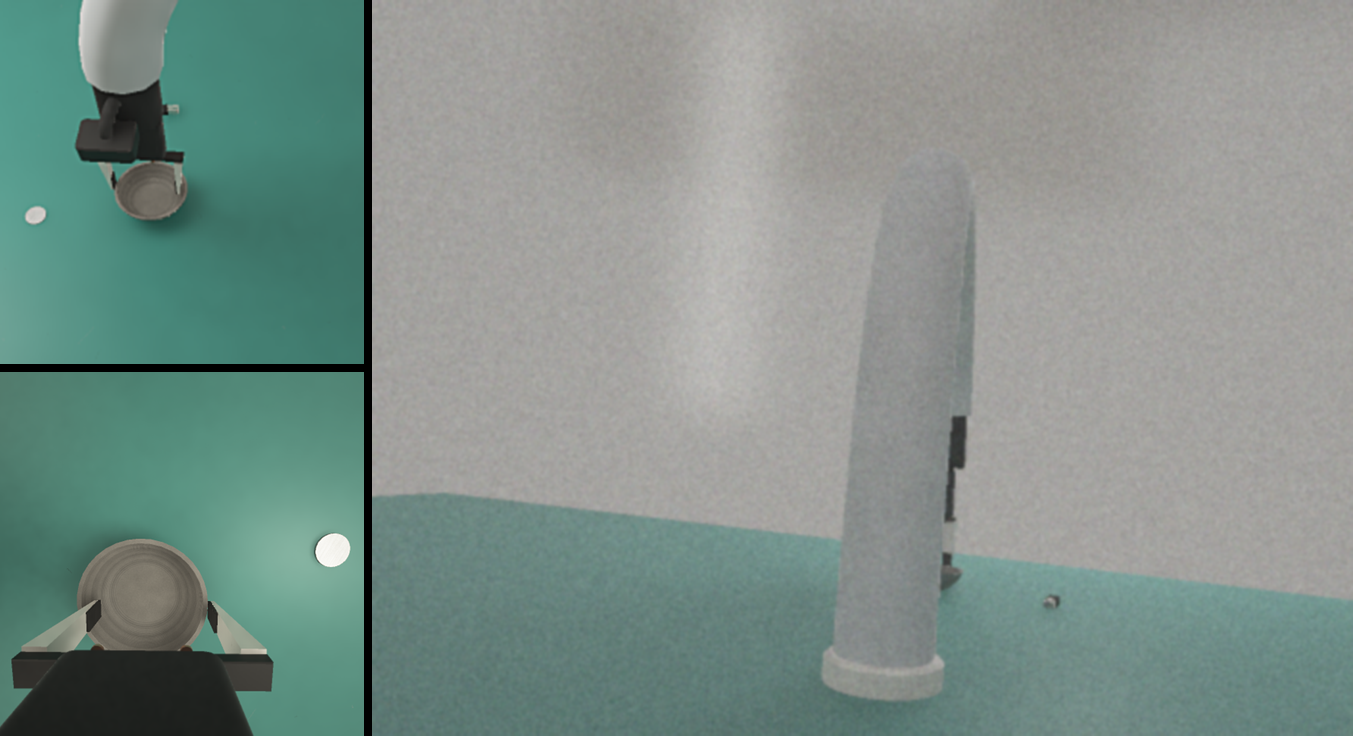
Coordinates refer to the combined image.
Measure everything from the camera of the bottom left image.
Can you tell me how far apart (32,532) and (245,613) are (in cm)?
17.8

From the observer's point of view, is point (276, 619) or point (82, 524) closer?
point (82, 524)

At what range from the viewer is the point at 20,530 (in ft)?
0.486

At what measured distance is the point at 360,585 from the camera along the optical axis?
0.560 feet

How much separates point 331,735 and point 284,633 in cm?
10.7

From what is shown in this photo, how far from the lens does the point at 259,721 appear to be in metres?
0.183

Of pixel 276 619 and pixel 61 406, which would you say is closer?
pixel 61 406

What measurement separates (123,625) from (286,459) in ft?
0.568

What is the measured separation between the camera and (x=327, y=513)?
0.528ft

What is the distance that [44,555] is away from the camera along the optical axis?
0.499 feet

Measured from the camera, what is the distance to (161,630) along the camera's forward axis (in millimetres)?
158

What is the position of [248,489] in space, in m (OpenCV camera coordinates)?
(0.048, -0.047, 0.155)

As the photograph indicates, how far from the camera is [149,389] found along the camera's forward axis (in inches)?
5.54

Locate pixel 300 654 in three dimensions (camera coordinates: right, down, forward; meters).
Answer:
(0.097, 0.083, 0.176)

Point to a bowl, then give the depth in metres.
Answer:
(144, 596), 0.157 metres

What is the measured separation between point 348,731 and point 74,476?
31.2cm

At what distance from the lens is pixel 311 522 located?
6.34 inches

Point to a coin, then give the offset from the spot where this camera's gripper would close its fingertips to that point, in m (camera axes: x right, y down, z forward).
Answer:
(331, 549), offset (0.132, -0.042, 0.019)
